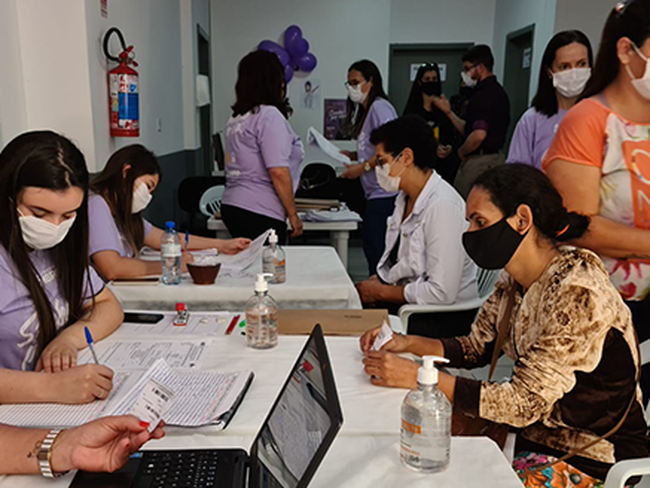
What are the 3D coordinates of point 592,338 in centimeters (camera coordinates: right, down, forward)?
(55, 19, 131)

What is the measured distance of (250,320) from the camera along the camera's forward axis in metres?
1.64

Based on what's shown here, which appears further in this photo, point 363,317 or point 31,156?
point 363,317

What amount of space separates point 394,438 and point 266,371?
0.42 metres

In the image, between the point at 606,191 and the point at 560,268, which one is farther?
the point at 606,191

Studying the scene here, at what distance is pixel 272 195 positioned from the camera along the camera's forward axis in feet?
11.4

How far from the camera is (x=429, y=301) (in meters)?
2.45

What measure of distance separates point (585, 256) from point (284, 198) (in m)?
2.21

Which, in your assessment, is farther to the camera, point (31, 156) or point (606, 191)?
point (606, 191)

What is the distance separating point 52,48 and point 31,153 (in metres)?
1.59

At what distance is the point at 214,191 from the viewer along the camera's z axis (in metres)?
5.36

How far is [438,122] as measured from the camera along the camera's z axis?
5904mm

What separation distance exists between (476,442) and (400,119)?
1.77 meters

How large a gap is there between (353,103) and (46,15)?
8.96 ft

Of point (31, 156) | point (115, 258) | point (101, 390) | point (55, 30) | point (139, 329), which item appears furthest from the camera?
point (55, 30)

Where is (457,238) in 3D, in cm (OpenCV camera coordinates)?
(50, -2, 242)

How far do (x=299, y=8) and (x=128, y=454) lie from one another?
23.4 ft

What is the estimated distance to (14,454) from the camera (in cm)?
100

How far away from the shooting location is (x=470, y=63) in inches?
203

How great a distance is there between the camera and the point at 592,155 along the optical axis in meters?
1.93

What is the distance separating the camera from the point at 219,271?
7.98ft

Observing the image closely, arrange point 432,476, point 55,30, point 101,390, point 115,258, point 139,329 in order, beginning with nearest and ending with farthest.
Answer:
point 432,476 < point 101,390 < point 139,329 < point 115,258 < point 55,30

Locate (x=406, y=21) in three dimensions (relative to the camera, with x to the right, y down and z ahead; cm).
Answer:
(98, -269, 773)
